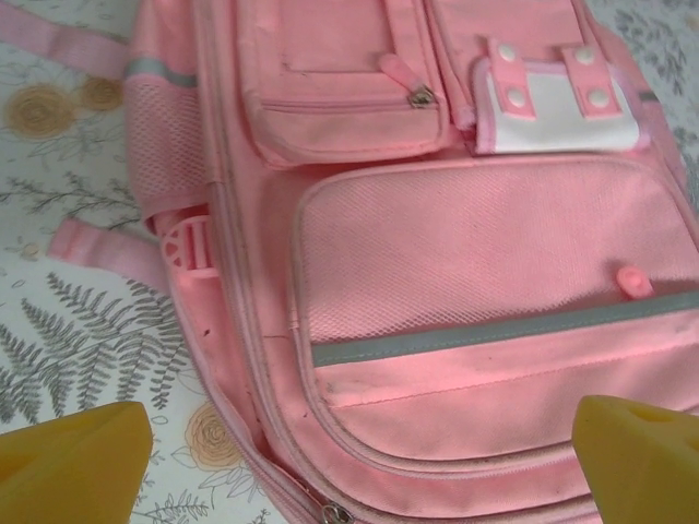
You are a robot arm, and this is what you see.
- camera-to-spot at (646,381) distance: 8.0 inches
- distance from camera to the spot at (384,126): 9.3 inches
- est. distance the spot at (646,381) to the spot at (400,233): 5.5 inches
